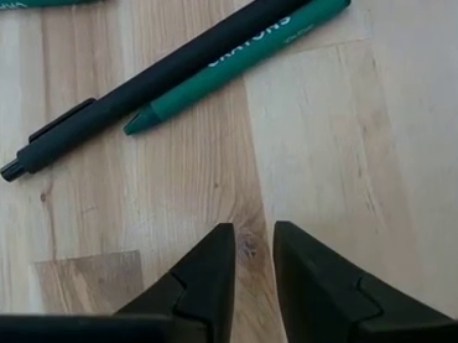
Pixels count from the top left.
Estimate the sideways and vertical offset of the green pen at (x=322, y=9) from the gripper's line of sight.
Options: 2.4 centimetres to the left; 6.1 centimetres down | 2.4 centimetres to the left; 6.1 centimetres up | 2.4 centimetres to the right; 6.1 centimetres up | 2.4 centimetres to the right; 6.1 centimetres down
2.4 centimetres to the right; 6.1 centimetres up

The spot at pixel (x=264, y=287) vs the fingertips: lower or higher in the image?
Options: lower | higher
lower

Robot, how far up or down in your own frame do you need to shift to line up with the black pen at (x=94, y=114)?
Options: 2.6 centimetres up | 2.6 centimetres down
2.6 centimetres up

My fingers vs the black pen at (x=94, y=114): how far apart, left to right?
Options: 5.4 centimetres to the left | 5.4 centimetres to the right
5.4 centimetres to the left

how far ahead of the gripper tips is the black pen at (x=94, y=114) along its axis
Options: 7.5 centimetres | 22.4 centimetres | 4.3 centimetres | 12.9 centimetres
4.3 centimetres

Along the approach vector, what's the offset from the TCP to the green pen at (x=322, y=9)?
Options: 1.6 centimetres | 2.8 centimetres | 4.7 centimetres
4.7 centimetres

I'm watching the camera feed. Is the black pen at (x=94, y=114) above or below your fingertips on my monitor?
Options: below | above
above

